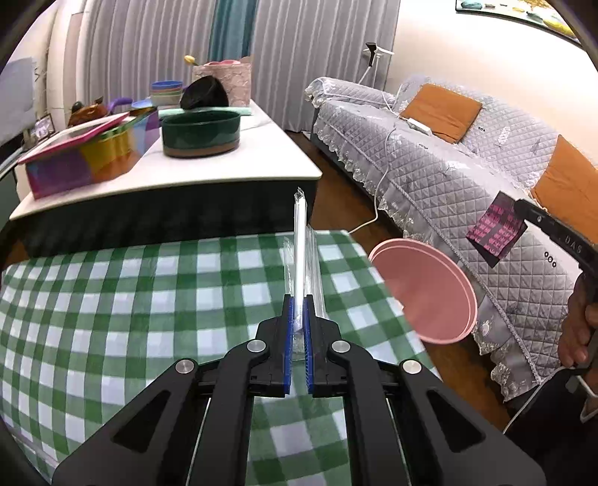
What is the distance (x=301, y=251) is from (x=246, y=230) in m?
0.214

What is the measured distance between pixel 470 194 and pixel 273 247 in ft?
2.000

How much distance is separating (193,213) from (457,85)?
176.2cm

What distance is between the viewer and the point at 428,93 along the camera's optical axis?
1147mm

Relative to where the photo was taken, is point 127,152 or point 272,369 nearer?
point 272,369

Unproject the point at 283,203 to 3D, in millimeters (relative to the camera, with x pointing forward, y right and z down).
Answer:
(334, -23, -59)

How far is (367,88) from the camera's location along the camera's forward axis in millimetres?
1469

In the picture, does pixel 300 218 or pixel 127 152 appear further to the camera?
pixel 127 152

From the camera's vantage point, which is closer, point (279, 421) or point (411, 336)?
point (279, 421)

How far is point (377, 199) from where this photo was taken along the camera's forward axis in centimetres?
101.0

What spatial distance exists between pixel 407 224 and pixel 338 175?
690 millimetres

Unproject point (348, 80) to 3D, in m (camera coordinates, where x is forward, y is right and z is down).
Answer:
(1.824, 0.486, -1.615)

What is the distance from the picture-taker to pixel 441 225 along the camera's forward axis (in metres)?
0.666

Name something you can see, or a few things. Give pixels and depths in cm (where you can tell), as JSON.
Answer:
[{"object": "clear plastic wrapper", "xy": [301, 254]}, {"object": "dark wrapper", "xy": [493, 234], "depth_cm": 18.8}, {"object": "green-checked tabletop", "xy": [149, 299], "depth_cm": 23.8}]

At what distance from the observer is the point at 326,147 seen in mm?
1448

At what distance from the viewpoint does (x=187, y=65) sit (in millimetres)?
1327

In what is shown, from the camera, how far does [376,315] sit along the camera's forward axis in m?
0.273

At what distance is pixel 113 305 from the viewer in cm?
21.6
